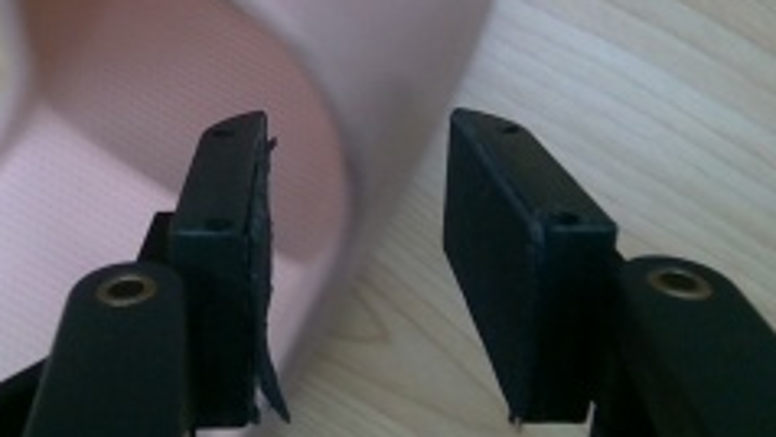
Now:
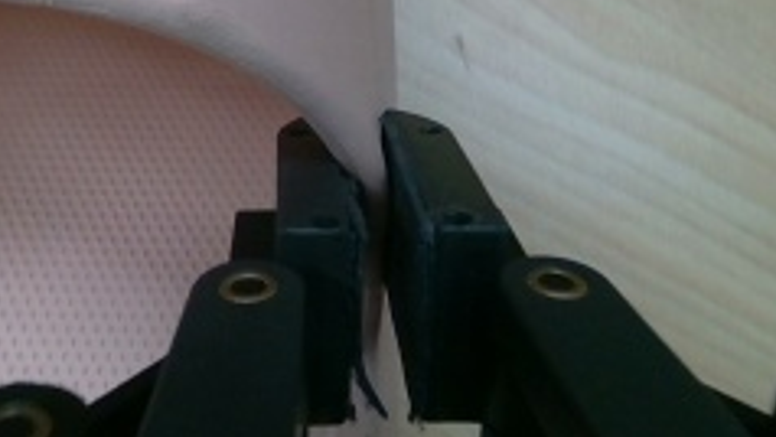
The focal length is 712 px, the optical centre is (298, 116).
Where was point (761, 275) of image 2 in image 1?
[731, 167]
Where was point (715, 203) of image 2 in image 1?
[691, 101]
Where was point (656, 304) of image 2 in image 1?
[630, 189]
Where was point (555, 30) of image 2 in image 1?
out of view
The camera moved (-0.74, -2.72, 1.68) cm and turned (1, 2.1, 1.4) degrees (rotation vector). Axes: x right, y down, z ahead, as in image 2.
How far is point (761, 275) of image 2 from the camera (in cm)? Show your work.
Same point in image 1: (731, 167)
Lens distortion: small
Without the rotation = (731, 167) rotated by (-1, -2.1, -1.4) degrees = (698, 168)
Shift in y = 168 - 275 = -107 px
Pixels from centre = 168 - 116 = 52 px
Depth = (focal length * move down - pixels from centre * move ahead) / shift = (712 * (-2.72) - 52 * 1.68) / (-107) = (-1936.64 - 87.36) / (-107) = -2024 / (-107) = 18.9 cm
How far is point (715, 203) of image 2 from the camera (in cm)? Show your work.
Same point in image 1: (691, 101)
Lens distortion: small
Without the rotation = (691, 101) rotated by (-1, -2.1, -1.4) degrees = (657, 105)
Shift in y = 105 - 203 = -98 px
Pixels from centre = 105 - 116 = -11 px
Depth = (focal length * move down - pixels from centre * move ahead) / shift = (712 * (-2.72) - (-11) * 1.68) / (-98) = (-1936.64 - (-18.48)) / (-98) = -1918.16 / (-98) = 19.6 cm
